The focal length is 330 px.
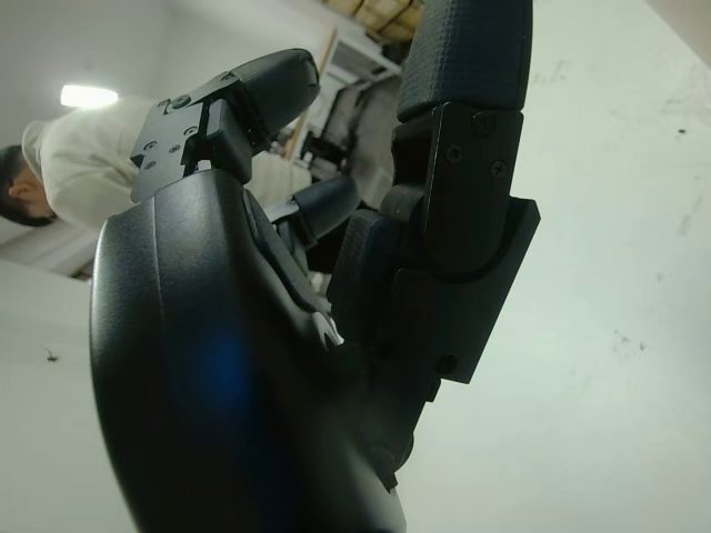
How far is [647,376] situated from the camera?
15.0 centimetres

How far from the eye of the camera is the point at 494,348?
0.233 meters

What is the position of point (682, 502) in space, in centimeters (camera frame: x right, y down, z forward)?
(13.3, 9.7, 12.2)

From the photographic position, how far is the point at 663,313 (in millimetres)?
152

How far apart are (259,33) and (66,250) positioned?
162.2 centimetres

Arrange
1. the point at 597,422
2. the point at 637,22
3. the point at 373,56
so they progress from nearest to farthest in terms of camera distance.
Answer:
the point at 597,422 → the point at 637,22 → the point at 373,56

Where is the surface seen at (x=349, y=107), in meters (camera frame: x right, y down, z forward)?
(0.018, -1.076, 2.358)

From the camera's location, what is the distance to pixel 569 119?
242mm

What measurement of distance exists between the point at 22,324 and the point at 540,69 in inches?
62.06

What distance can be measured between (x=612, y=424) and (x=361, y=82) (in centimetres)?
247.6

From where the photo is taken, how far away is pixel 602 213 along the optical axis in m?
0.196

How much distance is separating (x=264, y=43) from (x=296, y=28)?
0.215 metres

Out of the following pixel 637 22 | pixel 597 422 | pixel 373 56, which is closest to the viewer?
pixel 597 422

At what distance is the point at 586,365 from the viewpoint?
0.576 ft

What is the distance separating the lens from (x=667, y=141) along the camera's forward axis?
6.87 inches

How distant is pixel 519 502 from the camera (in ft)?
0.597

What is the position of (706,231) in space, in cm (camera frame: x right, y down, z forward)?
(16.5, -1.2, 14.7)

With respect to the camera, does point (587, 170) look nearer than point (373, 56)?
Yes

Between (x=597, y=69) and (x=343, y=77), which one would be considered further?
(x=343, y=77)

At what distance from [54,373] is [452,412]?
1305 millimetres

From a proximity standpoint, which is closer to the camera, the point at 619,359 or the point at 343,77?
the point at 619,359

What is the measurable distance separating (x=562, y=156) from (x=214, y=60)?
2374 mm

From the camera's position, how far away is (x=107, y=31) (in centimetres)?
175.9
